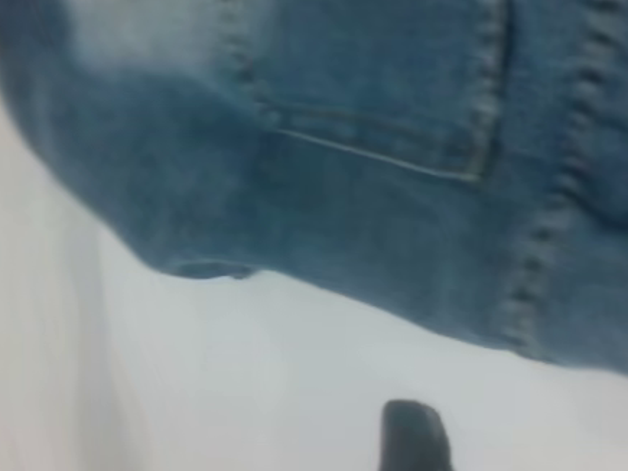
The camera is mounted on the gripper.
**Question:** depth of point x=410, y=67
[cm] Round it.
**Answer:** roughly 27 cm

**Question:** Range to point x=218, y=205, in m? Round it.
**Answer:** roughly 0.34 m

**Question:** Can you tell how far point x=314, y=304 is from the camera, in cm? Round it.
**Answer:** roughly 37 cm

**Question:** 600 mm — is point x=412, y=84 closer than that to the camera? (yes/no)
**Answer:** yes

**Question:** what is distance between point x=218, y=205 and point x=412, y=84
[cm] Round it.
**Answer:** roughly 10 cm

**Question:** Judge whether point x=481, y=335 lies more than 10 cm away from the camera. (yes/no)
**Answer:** yes

